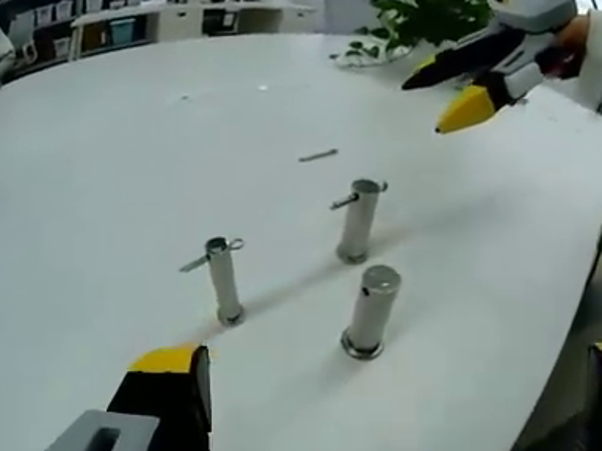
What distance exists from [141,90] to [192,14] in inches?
93.31

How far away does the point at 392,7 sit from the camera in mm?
713

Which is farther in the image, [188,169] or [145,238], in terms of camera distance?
[188,169]

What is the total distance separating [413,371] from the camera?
0.187 m

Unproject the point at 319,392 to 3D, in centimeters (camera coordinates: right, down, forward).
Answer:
(0.5, 9.6, 17.6)

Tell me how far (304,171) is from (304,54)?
645mm

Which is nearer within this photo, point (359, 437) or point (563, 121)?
point (359, 437)

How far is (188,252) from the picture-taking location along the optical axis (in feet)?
0.828

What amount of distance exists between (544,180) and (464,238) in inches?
10.31

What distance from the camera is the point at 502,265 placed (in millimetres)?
263

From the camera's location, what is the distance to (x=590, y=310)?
237 millimetres

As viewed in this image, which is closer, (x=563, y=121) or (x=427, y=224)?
(x=427, y=224)

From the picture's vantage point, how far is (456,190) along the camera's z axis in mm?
357

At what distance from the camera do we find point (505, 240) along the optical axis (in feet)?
0.957

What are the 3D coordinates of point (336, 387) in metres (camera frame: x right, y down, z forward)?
(0.016, 0.095, 0.179)

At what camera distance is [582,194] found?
0.393 m

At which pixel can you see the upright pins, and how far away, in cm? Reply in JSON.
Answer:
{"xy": [372, 310], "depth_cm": 16.7}

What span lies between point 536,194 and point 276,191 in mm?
347
